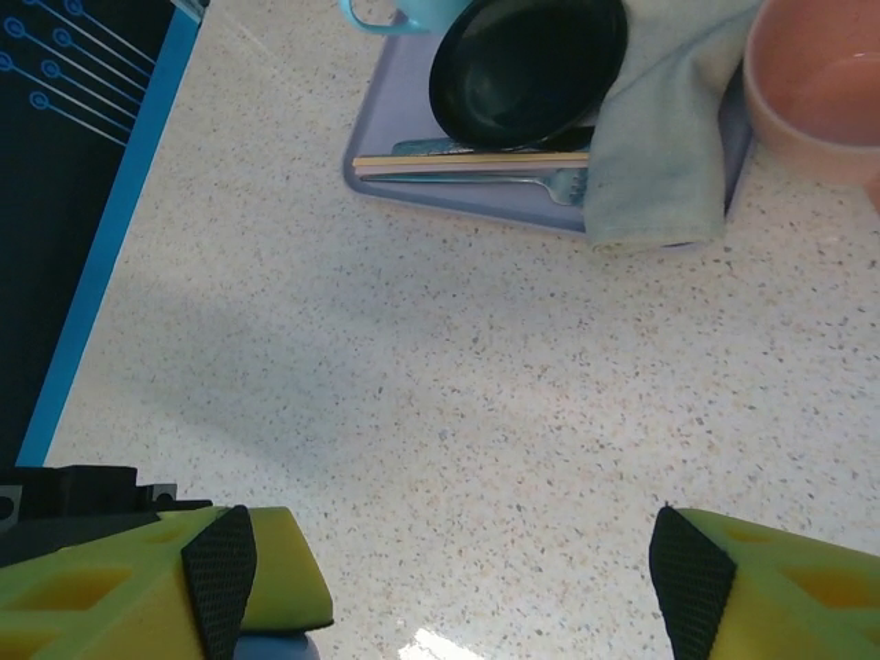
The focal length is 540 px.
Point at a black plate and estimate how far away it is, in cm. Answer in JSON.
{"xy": [524, 68], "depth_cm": 39.9}
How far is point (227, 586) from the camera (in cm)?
8.5
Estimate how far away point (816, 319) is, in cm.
29.8
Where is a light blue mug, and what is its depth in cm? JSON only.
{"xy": [429, 21], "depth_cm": 43.2}
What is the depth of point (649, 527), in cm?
31.4
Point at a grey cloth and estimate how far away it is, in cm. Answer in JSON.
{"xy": [655, 189], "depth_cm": 30.8}
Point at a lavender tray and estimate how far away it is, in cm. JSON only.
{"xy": [395, 110], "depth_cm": 45.7}
